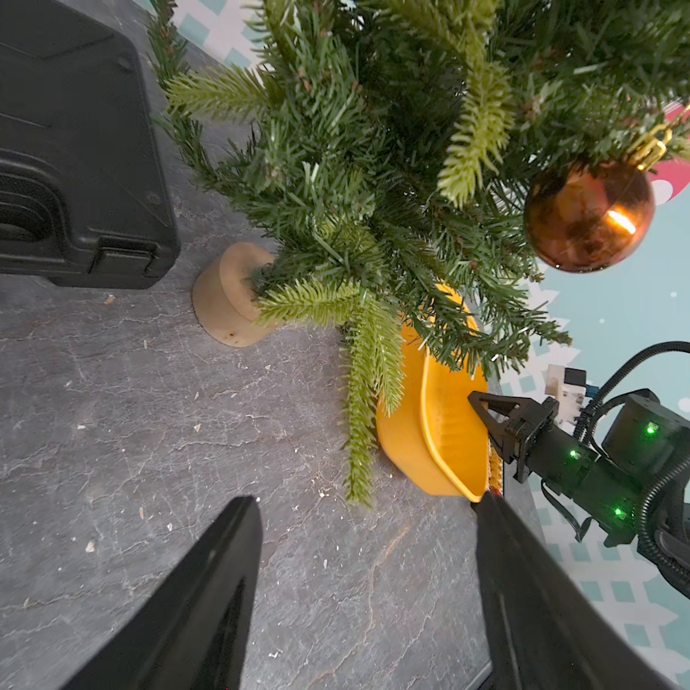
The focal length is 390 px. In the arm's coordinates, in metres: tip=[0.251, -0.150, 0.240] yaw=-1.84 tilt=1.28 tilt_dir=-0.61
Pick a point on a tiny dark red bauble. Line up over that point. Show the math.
Tiny dark red bauble: pixel (589, 214)
Where the gripper would land: (66, 610)
Gap right in the picture ~ 0.049 m
Gap up in the picture ~ 0.107 m
Picture right, in the arm's axes = (cos(yaw), sin(yaw)) = (cos(-1.84), sin(-1.84)) = (-0.266, -0.964)
Picture up, in the arm's axes = (-sin(yaw), cos(yaw)) = (0.964, -0.266)
Move = gap right * picture right + gap up * picture up = 0.049 * (-0.266, -0.964) + 0.107 * (0.964, -0.266) = (0.090, -0.076) m
New position = tip + move = (0.251, -0.150) + (0.090, -0.076) = (0.341, -0.226) m
Distance to move = sqrt(0.090**2 + (-0.076)**2) = 0.118 m
Lined up to begin with (within 0.02 m)? 0.118 >= 0.02, so no
